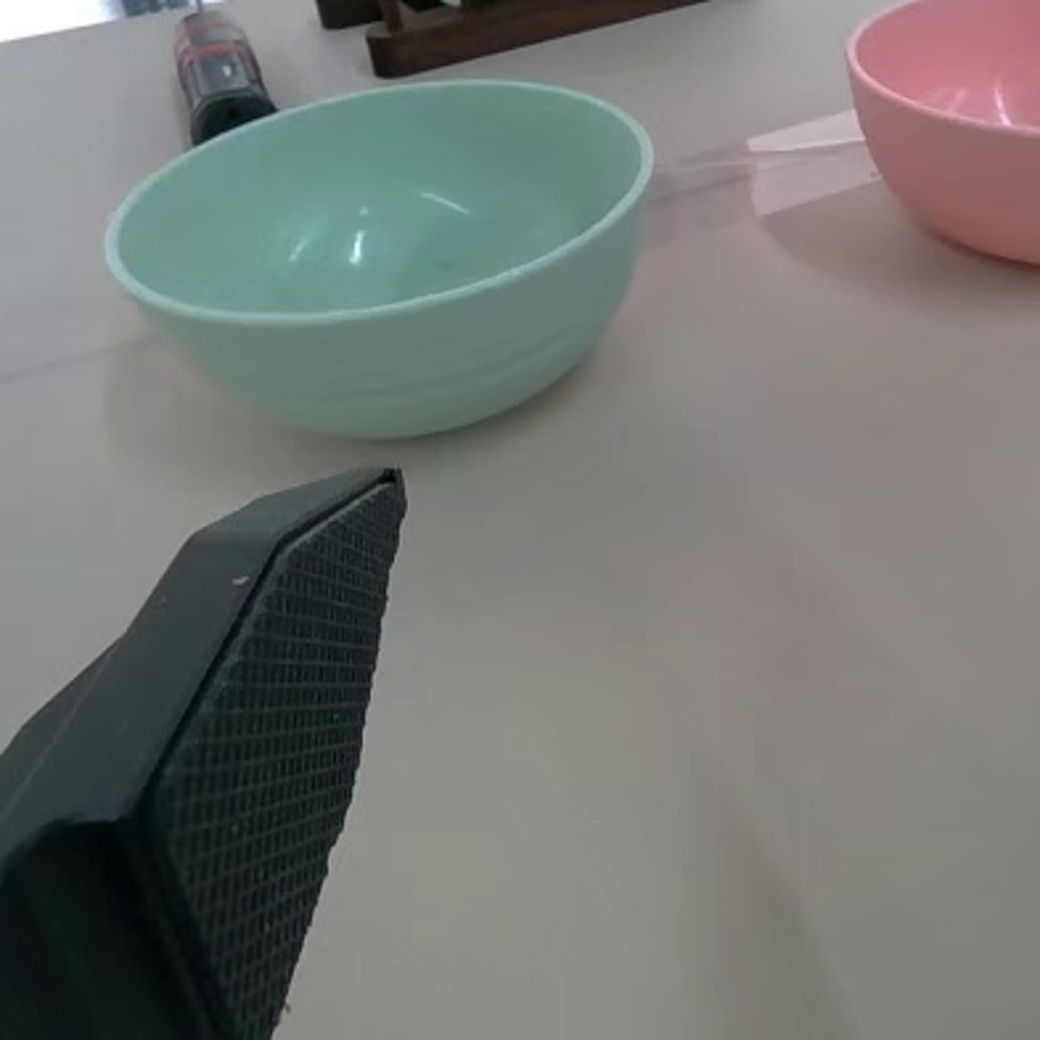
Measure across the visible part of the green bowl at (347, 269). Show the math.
Real span ≈ 11.9 cm
Edges: (134, 300), (640, 227)
Span in the image = √((640 − 134)² + (300 − 227)²) = 511 px
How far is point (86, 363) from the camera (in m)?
0.32
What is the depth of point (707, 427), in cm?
26.1
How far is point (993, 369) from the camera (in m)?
0.27
